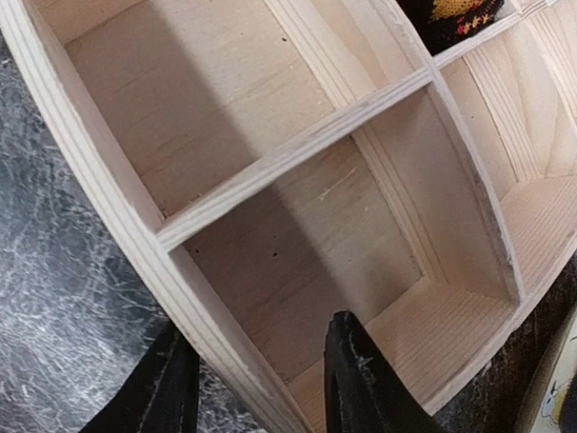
Question: I'm checking: the surface at x=552, y=366 further than 10 cm from the camera?
Answer: Yes.

Question: Which is more close to camera, the surface at x=176, y=231 or the surface at x=140, y=20?
Answer: The surface at x=176, y=231, by the look of it.

Question: For this image, determine the depth of the surface at x=401, y=256.
Answer: I'd estimate 13.6 cm.

